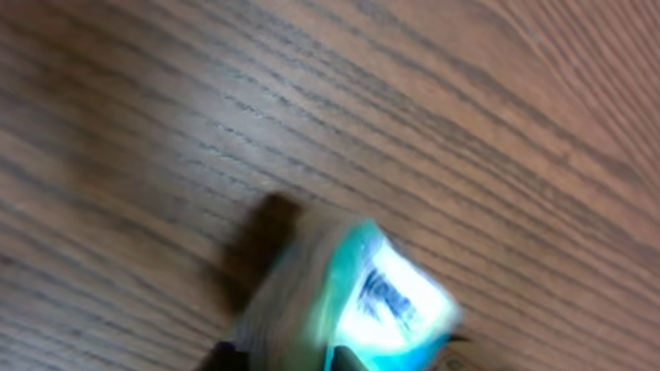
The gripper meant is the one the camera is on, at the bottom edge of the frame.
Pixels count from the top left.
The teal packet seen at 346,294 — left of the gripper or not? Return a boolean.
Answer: False
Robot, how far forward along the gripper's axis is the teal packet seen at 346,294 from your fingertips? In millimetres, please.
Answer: 7
